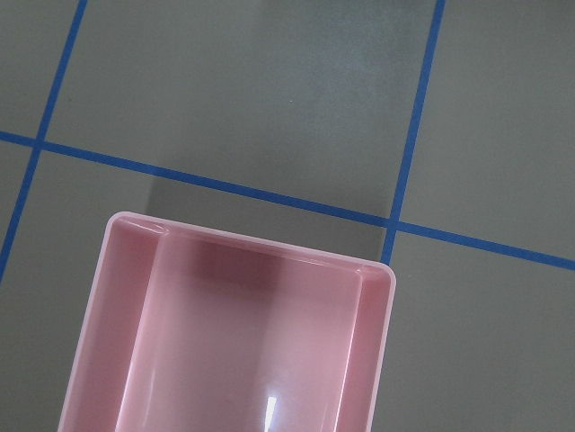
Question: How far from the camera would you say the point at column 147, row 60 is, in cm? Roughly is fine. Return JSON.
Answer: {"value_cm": 48}

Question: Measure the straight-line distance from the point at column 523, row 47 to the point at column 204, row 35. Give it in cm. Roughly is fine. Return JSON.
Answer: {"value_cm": 36}

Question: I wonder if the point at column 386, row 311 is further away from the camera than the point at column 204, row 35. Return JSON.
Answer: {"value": false}

